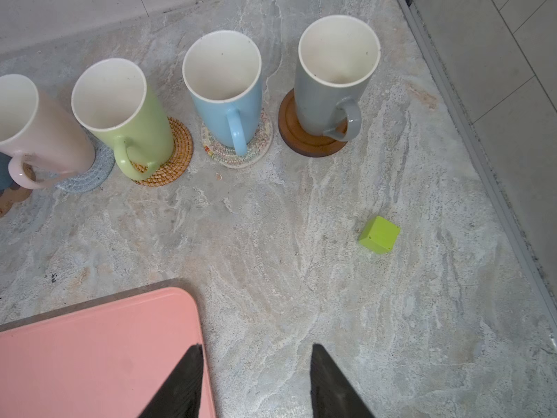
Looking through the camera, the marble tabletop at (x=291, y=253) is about 308 millimeters away.
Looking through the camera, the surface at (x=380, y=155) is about 348 millimeters away.
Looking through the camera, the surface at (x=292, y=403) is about 264 millimeters away.
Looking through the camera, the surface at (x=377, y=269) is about 308 millimeters away.
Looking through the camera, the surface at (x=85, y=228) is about 306 millimeters away.
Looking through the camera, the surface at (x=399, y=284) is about 305 millimeters away.
